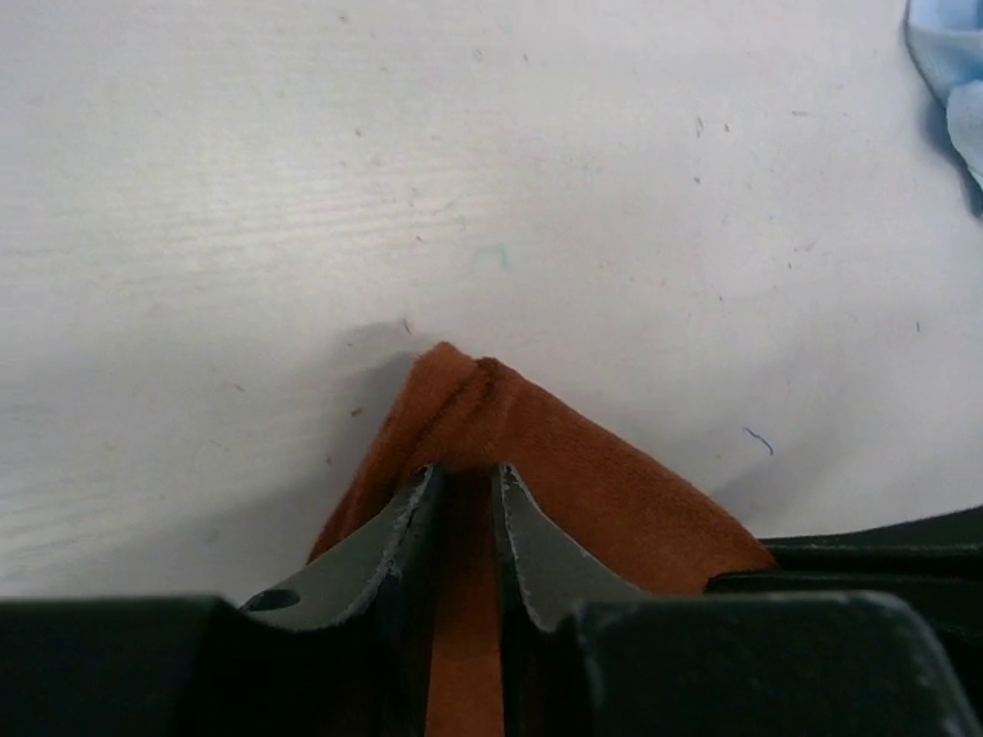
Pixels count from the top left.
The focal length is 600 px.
Suppose the image is mirrored so that its left and right trade places. Is the light blue towel located at (x=943, y=26) then on the left or right side?
left
If the photo were flipped horizontally, which side would the light blue towel located at (x=943, y=26) be on, right or left?
left
